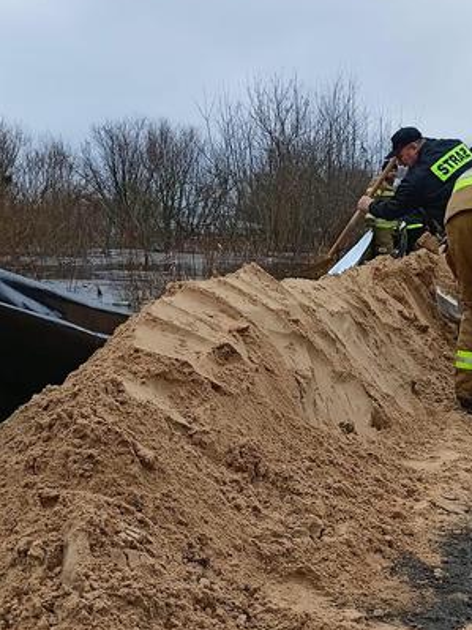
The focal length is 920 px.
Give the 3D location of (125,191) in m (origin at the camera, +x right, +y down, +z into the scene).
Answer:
(-2.61, -2.91, 22.71)

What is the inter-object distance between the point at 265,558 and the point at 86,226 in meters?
16.6

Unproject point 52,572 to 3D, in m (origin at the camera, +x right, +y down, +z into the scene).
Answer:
(-0.53, 0.74, 2.66)

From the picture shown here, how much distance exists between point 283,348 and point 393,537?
4.73 feet

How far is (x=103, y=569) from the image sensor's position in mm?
2662

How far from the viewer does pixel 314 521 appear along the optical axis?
11.7 feet

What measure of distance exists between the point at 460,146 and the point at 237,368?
3.56 m

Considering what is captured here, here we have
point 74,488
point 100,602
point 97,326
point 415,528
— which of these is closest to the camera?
point 100,602

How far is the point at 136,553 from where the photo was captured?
2778mm

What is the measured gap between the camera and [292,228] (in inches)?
762

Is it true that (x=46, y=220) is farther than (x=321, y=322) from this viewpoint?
Yes

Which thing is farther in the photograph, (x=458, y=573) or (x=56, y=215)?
(x=56, y=215)

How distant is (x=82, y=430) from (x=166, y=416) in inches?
18.6

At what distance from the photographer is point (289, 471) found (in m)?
3.91

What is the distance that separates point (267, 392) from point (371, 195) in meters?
5.59

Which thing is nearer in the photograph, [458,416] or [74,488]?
[74,488]

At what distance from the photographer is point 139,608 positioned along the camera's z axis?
258cm

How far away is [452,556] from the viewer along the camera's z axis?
3599mm

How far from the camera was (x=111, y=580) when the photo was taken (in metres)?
2.63

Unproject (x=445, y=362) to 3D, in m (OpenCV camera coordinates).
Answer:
(1.61, 0.36, 6.94)

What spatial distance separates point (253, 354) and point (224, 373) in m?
0.36

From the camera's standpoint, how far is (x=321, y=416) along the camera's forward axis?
4.70m

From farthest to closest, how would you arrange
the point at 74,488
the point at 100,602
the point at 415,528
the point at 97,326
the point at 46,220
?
the point at 46,220
the point at 97,326
the point at 415,528
the point at 74,488
the point at 100,602
